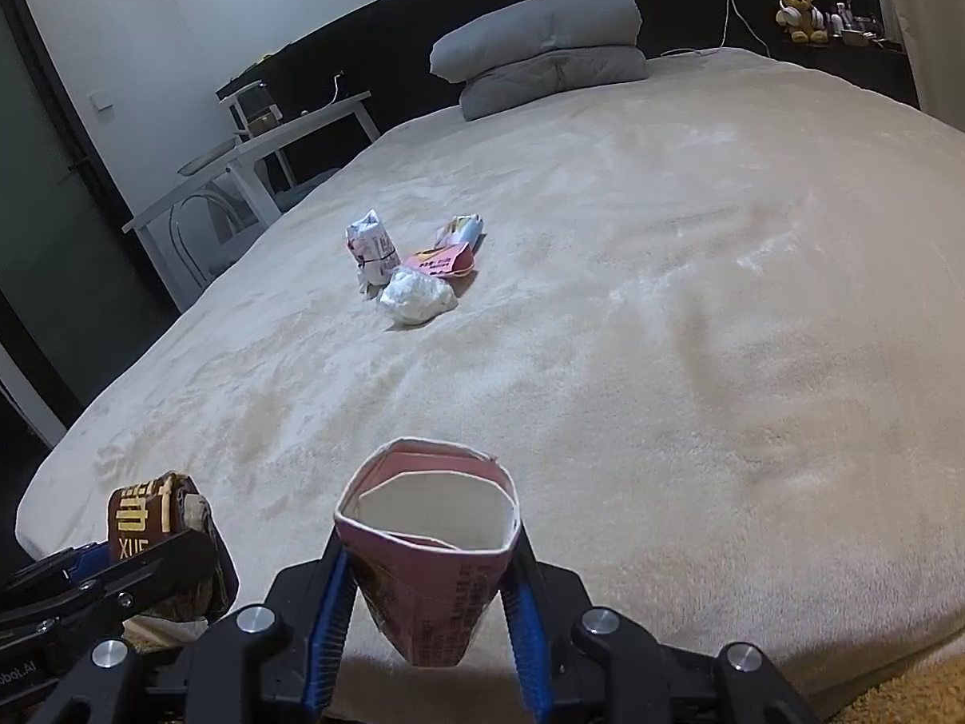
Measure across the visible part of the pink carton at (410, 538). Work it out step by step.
Physical size ≈ 3.7 cm
Edge pixels: (338, 502), (498, 584)
Apparent size = √((498 - 338)² + (584 - 502)²) = 180 px
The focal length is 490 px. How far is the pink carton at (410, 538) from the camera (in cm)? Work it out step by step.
Distance from the camera = focal length × physical size / apparent size = 490 × 3.7 / 180 = 10.1 cm
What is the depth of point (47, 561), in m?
0.166
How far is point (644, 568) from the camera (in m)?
0.189
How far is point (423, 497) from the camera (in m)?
0.098
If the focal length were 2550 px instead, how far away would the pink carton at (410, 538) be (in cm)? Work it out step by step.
Distance from the camera = focal length × physical size / apparent size = 2550 × 3.7 / 180 = 52.4 cm
